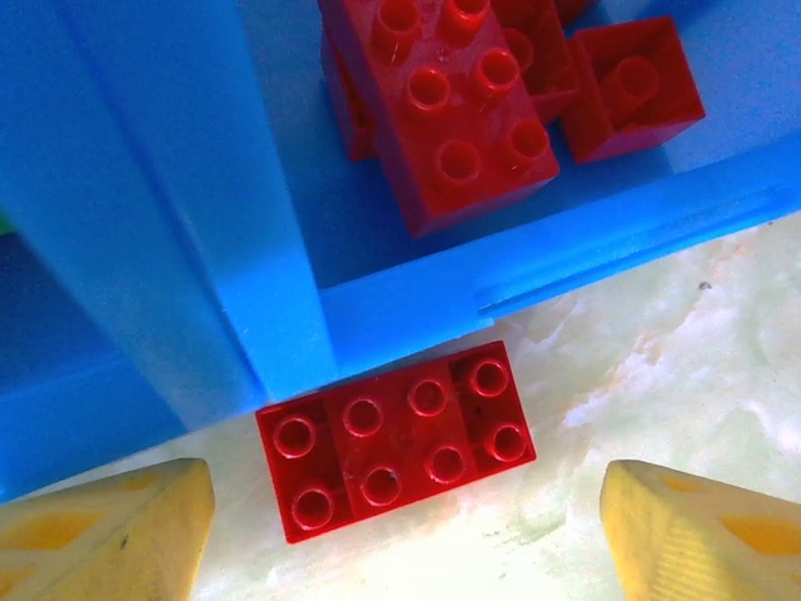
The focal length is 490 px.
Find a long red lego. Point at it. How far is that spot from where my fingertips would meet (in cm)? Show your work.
Where the fingertips would meet: at (406, 453), depth: about 9.5 cm
Long red lego: at (463, 144), depth: about 9.7 cm
Forward = object depth - fingertip depth = 9.7 - 9.5 = 0.2 cm
Right of the fingertips: about 1.1 cm
Down from the fingertips: about -6.0 cm
Straight-line distance = sqrt(forward^2 + right^2 + down^2) = sqrt(0.2^2 + 1.1^2 + (-6.0)^2) = 6.1 cm
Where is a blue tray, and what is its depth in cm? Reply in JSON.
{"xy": [245, 268], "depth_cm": 5.6}
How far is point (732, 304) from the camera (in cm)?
16.3
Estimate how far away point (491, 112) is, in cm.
10.3
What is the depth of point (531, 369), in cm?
14.7
